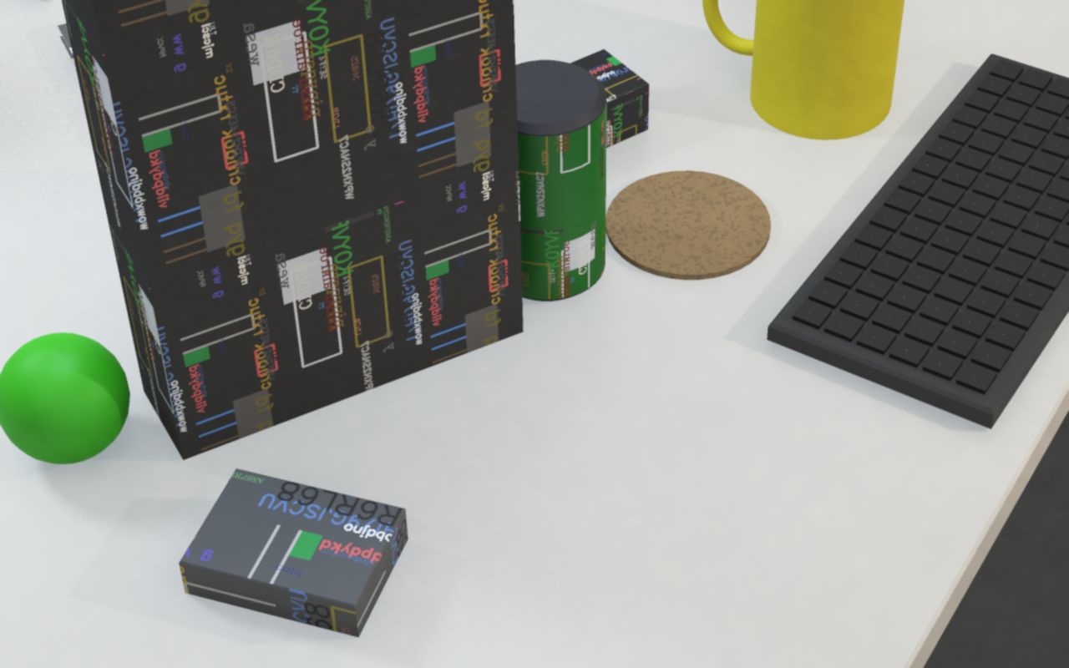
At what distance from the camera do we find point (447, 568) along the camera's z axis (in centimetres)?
95.7

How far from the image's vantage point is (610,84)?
46.84 inches

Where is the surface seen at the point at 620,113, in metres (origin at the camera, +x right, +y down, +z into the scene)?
(0.052, -0.133, 1.191)

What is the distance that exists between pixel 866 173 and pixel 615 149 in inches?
5.95

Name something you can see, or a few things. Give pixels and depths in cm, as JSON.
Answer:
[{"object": "coaster", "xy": [688, 225], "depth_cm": 114.0}, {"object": "ball", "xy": [63, 398], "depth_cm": 96.8}]

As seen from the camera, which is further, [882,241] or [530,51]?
[530,51]

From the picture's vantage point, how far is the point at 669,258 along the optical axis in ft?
3.670

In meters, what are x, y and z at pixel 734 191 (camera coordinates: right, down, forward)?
(0.118, -0.084, 1.162)

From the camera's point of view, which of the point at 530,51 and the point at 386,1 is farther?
the point at 530,51

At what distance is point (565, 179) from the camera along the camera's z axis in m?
1.039

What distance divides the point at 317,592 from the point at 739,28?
1.802 ft

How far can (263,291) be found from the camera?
970 mm

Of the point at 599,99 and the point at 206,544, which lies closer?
the point at 206,544

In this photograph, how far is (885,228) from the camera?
111.7 centimetres

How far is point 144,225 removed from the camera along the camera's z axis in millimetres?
910

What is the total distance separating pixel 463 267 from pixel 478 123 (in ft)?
0.293

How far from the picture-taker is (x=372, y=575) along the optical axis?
92.5 cm

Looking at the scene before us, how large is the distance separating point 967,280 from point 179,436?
1.419 feet
